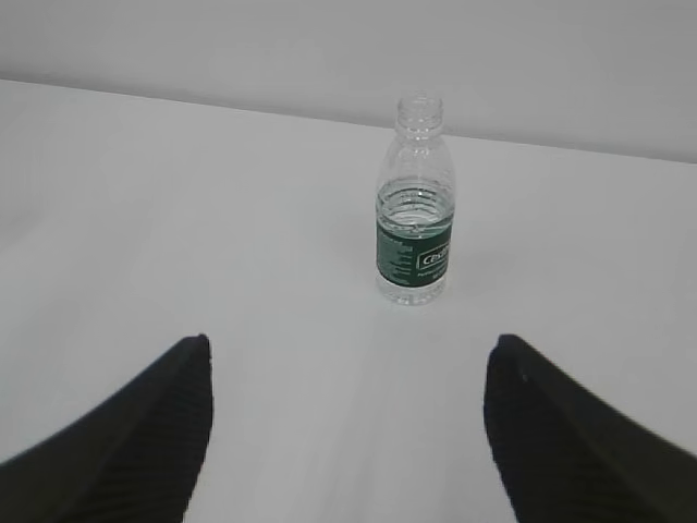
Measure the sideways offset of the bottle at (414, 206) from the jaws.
Something like 53 mm right.

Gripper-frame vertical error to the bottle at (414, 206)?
Move 60 mm down.

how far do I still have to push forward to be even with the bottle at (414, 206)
Something like 251 mm.

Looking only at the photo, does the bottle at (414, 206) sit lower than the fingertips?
No.

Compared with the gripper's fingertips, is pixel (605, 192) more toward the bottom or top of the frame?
Pixel (605, 192) is nearer the top of the frame than the gripper's fingertips.

